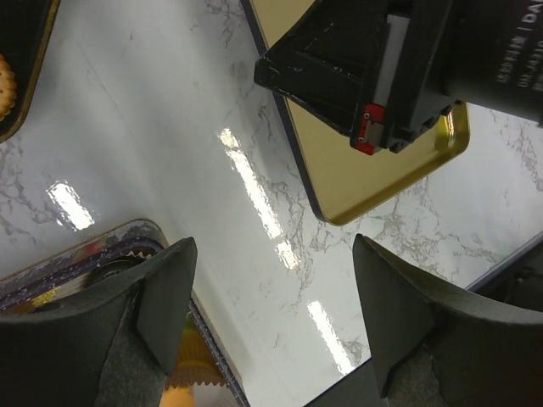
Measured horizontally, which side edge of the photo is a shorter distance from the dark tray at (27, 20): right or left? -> left
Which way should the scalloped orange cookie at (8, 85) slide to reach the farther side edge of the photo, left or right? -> right
